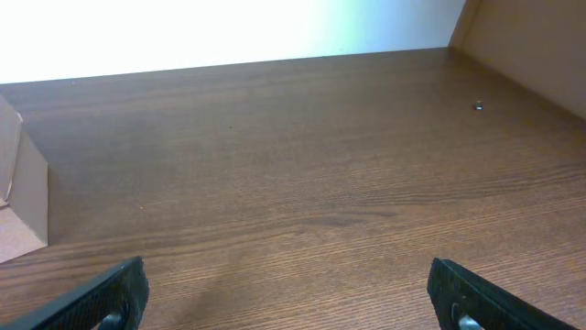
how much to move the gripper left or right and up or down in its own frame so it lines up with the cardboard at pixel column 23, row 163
left: 256 millimetres; down: 45 millimetres
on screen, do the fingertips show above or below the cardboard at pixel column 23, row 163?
below
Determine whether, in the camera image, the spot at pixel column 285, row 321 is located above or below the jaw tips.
below
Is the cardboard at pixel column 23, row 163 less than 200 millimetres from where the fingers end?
no
